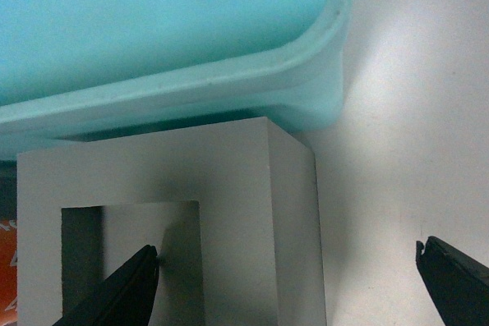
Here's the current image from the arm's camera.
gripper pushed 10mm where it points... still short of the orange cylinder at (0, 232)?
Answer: Yes
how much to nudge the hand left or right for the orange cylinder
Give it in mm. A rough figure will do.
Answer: left by 112
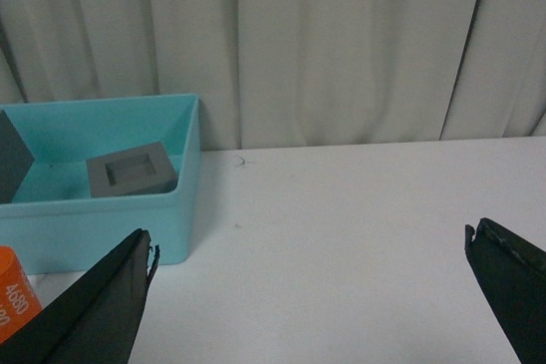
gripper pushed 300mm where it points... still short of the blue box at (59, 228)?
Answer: No
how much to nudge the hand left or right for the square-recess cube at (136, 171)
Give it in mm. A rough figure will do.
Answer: left by 154
